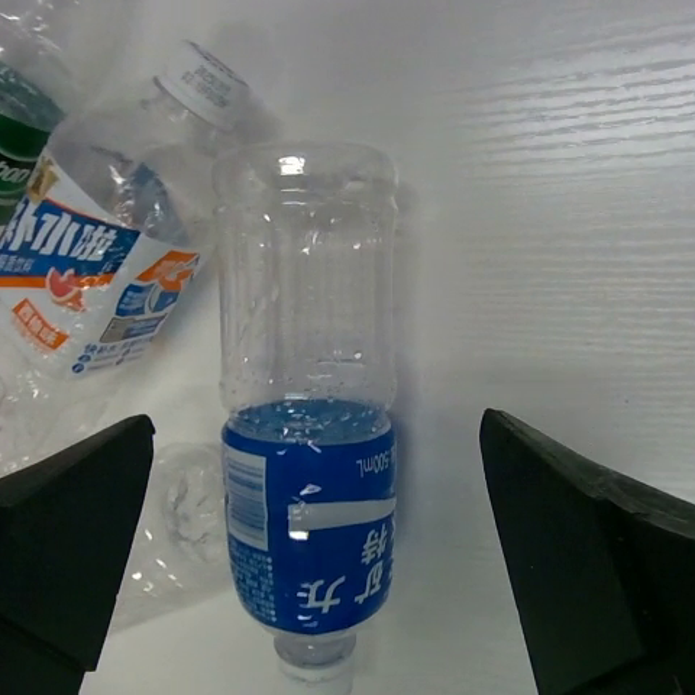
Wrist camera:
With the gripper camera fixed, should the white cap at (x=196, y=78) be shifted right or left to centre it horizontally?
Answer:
right
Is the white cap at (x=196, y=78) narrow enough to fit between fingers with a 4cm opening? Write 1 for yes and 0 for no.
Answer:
1
